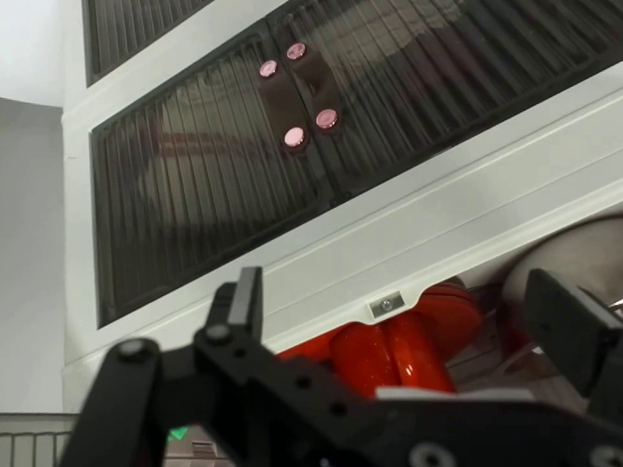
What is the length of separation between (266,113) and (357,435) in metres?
0.306

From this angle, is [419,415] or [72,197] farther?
[72,197]

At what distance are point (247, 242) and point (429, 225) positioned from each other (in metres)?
0.118

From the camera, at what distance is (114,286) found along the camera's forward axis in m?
0.346

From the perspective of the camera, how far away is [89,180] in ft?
1.355

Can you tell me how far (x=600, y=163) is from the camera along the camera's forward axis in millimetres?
235

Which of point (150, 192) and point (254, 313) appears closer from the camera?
point (254, 313)

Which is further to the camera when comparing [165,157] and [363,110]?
[165,157]

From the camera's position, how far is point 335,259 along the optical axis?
0.275 m

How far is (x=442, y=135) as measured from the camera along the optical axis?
28.1 cm

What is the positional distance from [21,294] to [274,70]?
85.2 centimetres

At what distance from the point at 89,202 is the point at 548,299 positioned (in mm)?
366

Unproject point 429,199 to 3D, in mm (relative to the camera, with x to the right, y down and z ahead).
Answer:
(65, -19, 265)

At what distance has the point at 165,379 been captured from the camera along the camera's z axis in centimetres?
10.3

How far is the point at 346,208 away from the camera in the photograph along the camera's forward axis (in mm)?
286

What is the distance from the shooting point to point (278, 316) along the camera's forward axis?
276mm

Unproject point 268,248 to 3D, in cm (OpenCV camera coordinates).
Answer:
(-2.7, 1.0, 29.9)
